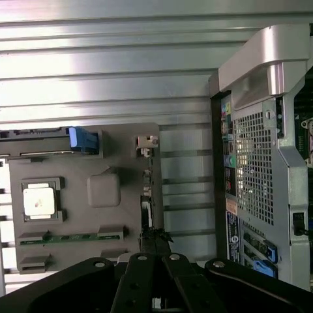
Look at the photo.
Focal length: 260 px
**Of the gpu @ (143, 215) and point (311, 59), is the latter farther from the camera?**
nope

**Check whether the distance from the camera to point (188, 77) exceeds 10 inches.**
yep

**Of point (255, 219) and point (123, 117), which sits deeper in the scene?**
point (123, 117)

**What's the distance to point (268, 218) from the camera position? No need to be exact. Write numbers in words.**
ten inches

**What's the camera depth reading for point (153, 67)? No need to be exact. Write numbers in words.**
fifteen inches

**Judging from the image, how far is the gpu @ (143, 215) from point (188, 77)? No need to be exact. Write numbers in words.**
eight inches

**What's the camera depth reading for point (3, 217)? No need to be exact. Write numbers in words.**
fourteen inches

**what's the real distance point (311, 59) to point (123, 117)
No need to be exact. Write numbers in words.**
nine inches

